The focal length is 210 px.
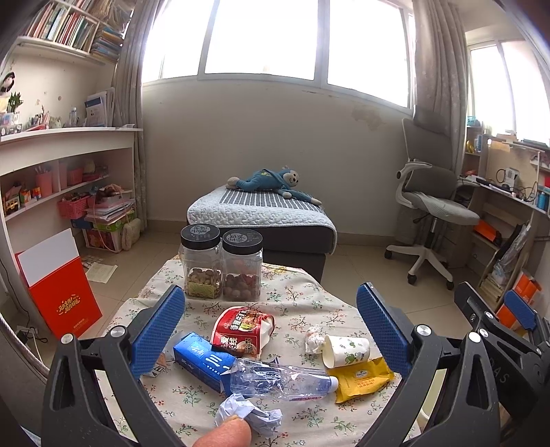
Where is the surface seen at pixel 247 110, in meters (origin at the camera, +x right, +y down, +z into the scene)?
(-0.142, -0.710, 1.140)

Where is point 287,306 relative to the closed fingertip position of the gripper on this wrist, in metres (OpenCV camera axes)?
(0.039, 0.150, 0.342)

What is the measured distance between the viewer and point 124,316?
0.369m

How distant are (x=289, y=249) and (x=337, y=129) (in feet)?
2.907

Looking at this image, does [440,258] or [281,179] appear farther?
[440,258]

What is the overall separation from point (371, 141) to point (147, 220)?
1648 millimetres

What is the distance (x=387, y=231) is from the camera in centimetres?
146.6

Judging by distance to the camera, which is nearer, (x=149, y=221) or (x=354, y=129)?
(x=354, y=129)

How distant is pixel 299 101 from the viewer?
3.712 ft

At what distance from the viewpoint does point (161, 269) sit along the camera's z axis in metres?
0.568

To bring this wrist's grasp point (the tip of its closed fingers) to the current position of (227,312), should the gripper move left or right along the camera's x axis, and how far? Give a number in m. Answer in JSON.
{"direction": "left", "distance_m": 0.084}

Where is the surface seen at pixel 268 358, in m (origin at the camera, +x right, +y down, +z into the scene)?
(-0.004, 0.246, 0.345)

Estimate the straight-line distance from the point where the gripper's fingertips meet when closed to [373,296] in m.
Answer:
0.063

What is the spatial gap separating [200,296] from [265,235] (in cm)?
34.5

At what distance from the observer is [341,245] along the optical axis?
1452mm

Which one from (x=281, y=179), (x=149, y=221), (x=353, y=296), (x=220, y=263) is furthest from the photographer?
(x=149, y=221)

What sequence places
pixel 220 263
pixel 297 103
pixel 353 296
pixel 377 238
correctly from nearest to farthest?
pixel 220 263 < pixel 353 296 < pixel 297 103 < pixel 377 238

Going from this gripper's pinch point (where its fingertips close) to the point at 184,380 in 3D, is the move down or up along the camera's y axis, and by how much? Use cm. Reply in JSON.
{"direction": "down", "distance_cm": 22.6}

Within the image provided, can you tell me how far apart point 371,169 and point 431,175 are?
17.15 inches

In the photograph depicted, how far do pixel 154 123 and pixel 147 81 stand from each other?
0.371 m

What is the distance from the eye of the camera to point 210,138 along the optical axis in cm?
119.1

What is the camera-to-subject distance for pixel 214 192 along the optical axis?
983mm

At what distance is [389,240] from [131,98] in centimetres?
206.7

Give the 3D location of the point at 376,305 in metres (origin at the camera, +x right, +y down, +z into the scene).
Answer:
(0.053, 0.039, 0.092)

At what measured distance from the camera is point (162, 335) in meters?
0.083

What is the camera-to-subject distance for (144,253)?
3.602 ft
